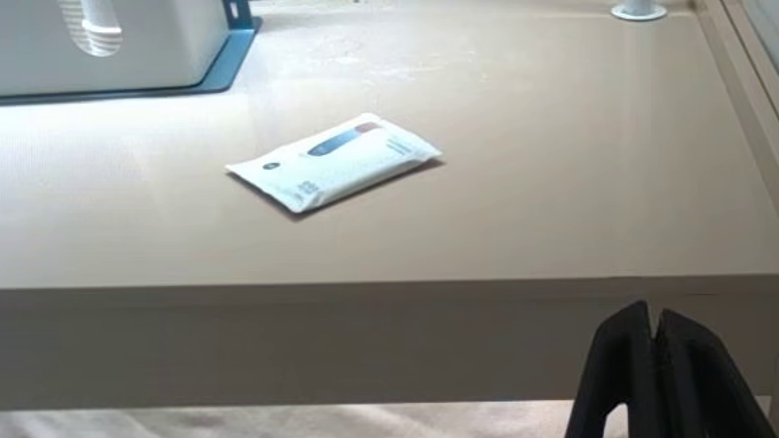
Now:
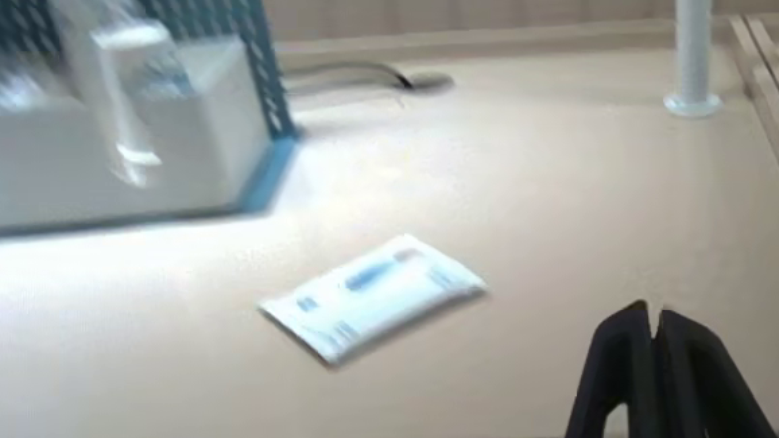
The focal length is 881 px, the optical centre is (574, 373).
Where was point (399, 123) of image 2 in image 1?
[356, 18]
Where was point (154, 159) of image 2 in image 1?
[117, 33]
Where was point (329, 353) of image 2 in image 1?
[296, 207]
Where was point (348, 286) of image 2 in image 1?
[312, 153]
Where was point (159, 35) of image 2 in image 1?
out of view
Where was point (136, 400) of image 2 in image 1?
[110, 243]
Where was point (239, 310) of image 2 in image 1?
[206, 171]
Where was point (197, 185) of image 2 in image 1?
[160, 62]
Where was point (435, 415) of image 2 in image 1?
[395, 258]
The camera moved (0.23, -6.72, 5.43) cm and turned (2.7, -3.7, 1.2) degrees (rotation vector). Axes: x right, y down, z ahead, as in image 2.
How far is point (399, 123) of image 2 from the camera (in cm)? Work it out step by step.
Same point in image 1: (356, 18)
Lens distortion: small
With the camera's turn undone = (356, 18) rotated by (-2.7, 3.7, -1.2) degrees = (412, 74)
Parallax in y = 74 − 123 = -49 px
Pixels from centre = 74 − 373 = -299 px
Depth = (focal length × move down − pixels from centre × move ahead) / parallax = (881 × (-6.72) − (-299) × 5.43) / (-49) = (-5920.32 − (-1623.57)) / (-49) = -4296.75 / (-49) = 87.7 cm
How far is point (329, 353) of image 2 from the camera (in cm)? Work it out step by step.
Same point in image 1: (296, 207)
Lens distortion: small
With the camera's turn undone = (296, 207) rotated by (-2.7, 3.7, -1.2) degrees = (356, 257)
Parallax in y = 257 − 353 = -96 px
Pixels from centre = 257 − 373 = -116 px
Depth = (focal length × move down − pixels from centre × move ahead) / parallax = (881 × (-6.72) − (-116) × 5.43) / (-96) = (-5920.32 − (-629.88)) / (-96) = -5290.44 / (-96) = 55.1 cm
